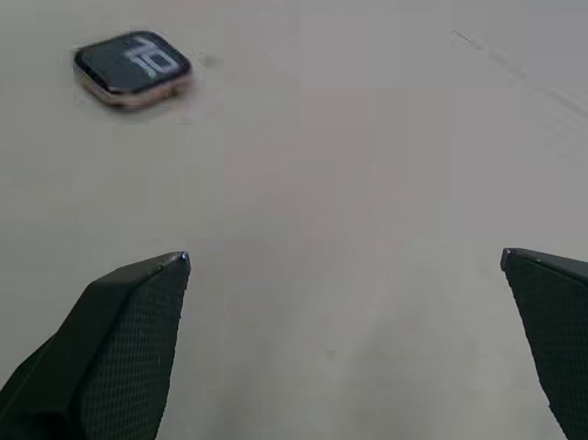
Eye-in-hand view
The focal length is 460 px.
pixel (135,303) observed depth (cm): 7.2
line length pixel (152,78) to pixel (371,300) (cm): 11.9
distance to pixel (544,117) minus distance to pixel (102,387) (cm): 18.6
